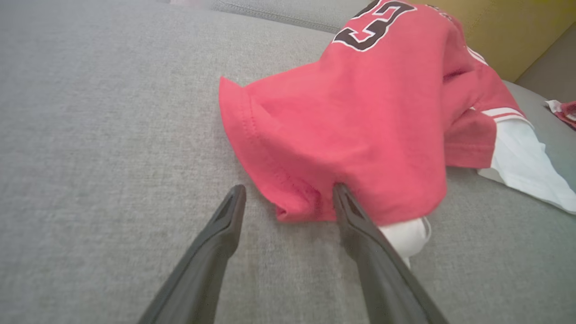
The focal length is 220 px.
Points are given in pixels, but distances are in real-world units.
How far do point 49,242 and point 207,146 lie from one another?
3.26 inches

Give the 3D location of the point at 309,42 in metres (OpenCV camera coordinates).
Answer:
(0.026, -0.159, 0.265)

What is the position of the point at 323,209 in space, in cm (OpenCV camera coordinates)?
(1.9, 2.0, 11.8)

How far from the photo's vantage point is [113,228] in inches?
3.79

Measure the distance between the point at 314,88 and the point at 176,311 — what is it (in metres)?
0.147

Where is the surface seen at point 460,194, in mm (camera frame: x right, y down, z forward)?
(127, 17, 158)

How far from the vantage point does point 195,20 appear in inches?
9.63

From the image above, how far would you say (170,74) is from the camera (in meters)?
0.164

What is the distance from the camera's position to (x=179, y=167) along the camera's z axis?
0.393ft

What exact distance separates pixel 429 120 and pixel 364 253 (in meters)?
0.096

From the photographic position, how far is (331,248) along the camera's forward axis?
0.115 metres

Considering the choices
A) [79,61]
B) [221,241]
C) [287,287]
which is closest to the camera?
[221,241]

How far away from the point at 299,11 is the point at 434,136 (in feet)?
1.616

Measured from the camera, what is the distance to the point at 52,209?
0.094m

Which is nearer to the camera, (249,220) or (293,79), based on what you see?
(249,220)

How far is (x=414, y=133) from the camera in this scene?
0.125 metres

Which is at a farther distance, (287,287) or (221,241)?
(287,287)

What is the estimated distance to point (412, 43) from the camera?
0.502ft

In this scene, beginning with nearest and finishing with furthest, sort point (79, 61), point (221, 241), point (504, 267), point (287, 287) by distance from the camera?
point (221, 241)
point (287, 287)
point (504, 267)
point (79, 61)

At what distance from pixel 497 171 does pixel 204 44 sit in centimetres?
28.0

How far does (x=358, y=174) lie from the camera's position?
108 millimetres

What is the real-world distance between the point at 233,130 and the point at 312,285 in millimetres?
87

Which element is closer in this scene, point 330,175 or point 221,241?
point 221,241
